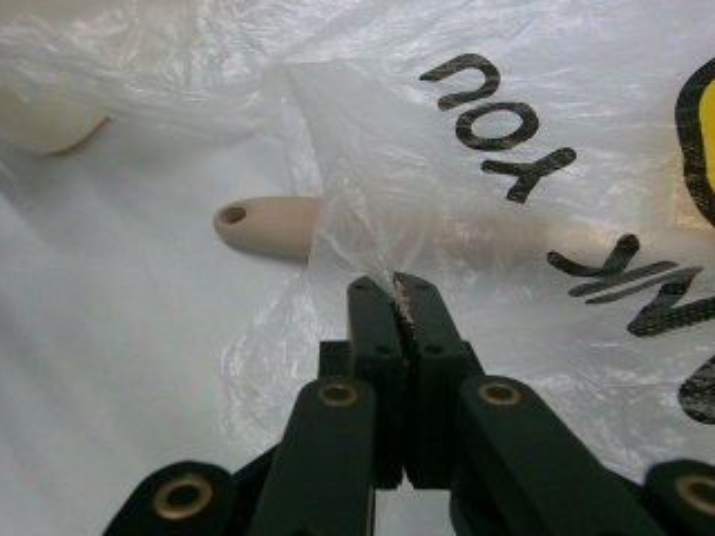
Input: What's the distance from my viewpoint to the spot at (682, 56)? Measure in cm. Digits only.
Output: 17.3
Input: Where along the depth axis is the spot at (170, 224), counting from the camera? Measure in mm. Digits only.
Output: 215
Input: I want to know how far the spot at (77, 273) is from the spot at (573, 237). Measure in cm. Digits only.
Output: 20.6
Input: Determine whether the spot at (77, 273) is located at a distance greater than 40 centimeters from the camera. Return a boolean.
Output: False
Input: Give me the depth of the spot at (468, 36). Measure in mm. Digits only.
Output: 215
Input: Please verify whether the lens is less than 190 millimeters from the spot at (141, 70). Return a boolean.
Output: False
